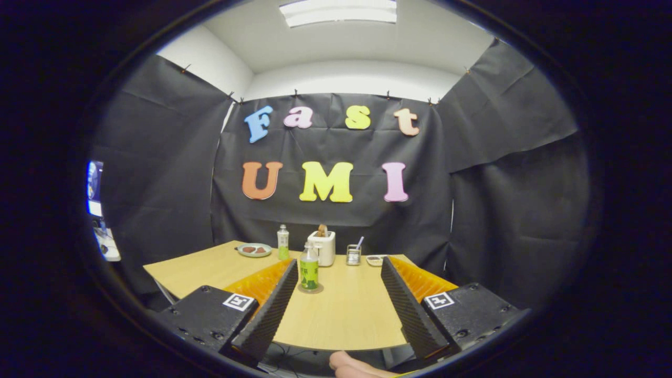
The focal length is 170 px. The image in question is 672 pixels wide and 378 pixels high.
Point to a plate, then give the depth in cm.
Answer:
(254, 249), 82.5 cm

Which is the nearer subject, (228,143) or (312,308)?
(312,308)

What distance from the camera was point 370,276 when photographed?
64.2cm

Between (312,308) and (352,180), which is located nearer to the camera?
(312,308)

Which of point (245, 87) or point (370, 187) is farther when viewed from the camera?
point (245, 87)

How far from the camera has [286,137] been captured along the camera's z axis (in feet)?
3.639

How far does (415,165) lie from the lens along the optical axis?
3.470 ft

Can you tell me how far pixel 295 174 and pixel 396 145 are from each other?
2.405 feet

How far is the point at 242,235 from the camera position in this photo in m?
1.011

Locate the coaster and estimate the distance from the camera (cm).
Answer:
(311,289), 48.7 cm

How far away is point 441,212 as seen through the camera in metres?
0.999

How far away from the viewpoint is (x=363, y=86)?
121.0cm

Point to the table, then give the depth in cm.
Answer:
(346, 315), 34.9 cm

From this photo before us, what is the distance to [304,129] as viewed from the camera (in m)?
1.118

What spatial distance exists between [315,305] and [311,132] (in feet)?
3.762

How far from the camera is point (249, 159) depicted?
3.574ft

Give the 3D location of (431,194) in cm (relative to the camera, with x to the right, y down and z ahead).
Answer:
(61.5, 1.6, 103.4)

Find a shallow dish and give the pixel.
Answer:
(375, 259)

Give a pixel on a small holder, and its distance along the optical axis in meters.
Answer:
(354, 254), 0.812 meters

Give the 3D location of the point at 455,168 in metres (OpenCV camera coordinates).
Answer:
(0.795, -0.193, 0.964)

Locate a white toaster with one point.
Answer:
(325, 248)

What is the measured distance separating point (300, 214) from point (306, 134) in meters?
0.634

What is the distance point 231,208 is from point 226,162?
401 mm
